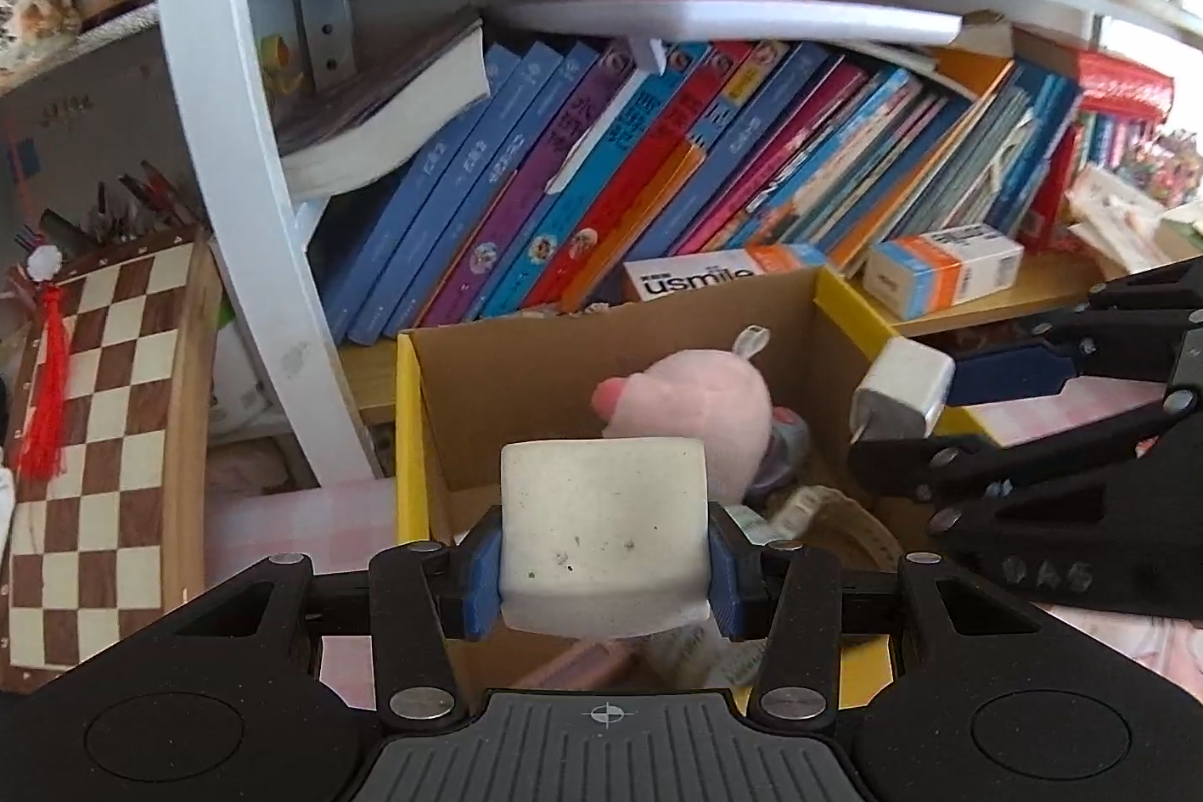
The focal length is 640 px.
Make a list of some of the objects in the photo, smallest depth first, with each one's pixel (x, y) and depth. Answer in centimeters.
1. pink plush toy: [716, 397]; 27.7 cm
2. open cardboard box: [468, 392]; 32.8 cm
3. blue book: [465, 167]; 37.3 cm
4. blue book: [805, 64]; 37.6 cm
5. red book: [840, 84]; 38.3 cm
6. red book: [636, 171]; 39.7 cm
7. blue book: [345, 289]; 39.8 cm
8. blue book: [563, 213]; 40.1 cm
9. blue book: [909, 161]; 43.3 cm
10. blue book: [767, 216]; 43.3 cm
11. blue book: [1055, 107]; 43.7 cm
12. red book: [1038, 225]; 50.3 cm

